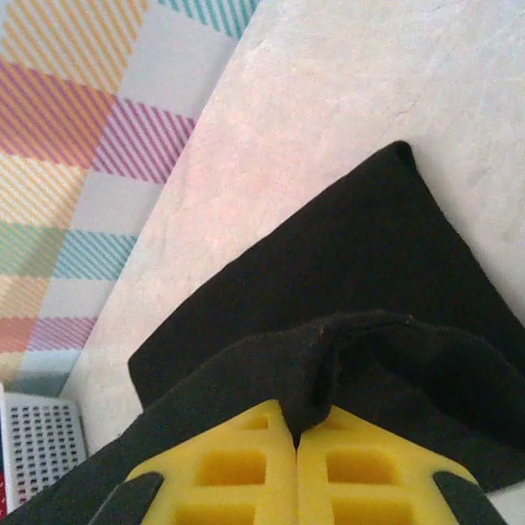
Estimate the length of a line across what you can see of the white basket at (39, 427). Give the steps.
Actual span: about 10.2 cm
Opposite edges: (3, 448), (82, 437)
Span in the image = sqrt((82 - 3)^2 + (448 - 437)^2) = 80 px
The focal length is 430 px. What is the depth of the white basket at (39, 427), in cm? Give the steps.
Depth = focal length * actual span / span in the image = 430 * 10.2 / 80 = 54.8 cm
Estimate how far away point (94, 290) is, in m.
0.57
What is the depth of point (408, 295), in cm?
22.4
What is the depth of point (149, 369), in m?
0.44
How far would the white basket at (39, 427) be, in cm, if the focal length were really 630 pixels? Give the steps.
Depth = focal length * actual span / span in the image = 630 * 10.2 / 80 = 80.3 cm
